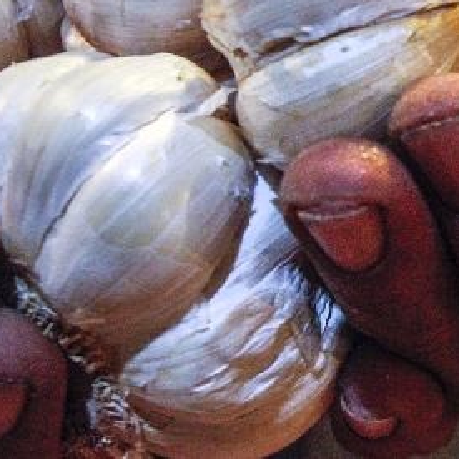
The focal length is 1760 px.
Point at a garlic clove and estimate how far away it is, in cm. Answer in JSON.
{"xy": [105, 188], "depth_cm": 23.2}
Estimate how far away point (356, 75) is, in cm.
23.3
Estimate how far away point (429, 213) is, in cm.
22.6
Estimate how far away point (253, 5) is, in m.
0.24
